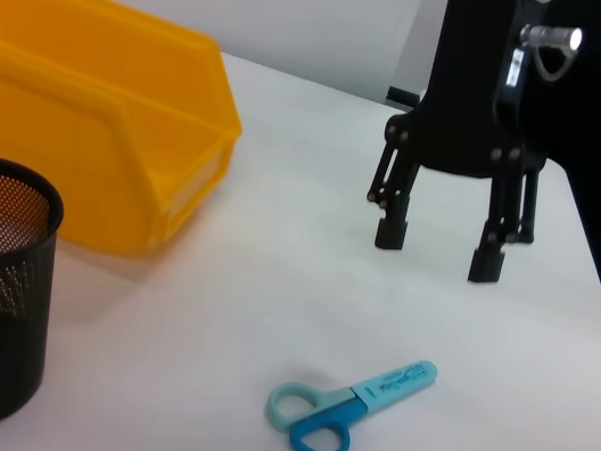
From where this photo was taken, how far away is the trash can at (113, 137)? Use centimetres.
39.7
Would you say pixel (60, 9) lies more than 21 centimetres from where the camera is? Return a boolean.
true
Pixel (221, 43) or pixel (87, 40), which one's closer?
pixel (87, 40)
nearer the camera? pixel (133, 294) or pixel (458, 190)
pixel (133, 294)
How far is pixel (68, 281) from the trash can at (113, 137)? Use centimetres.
9.9
